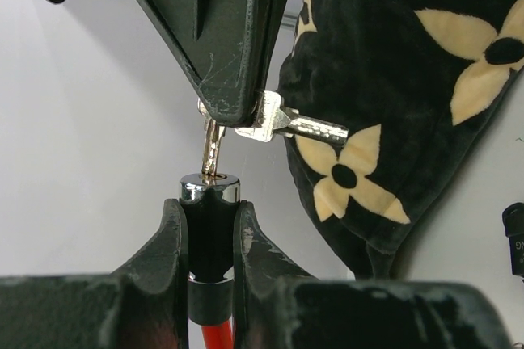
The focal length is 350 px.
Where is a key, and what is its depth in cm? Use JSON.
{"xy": [280, 119], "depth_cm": 12.7}
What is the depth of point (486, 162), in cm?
36.6
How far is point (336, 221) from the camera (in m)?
0.469
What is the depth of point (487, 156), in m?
0.366
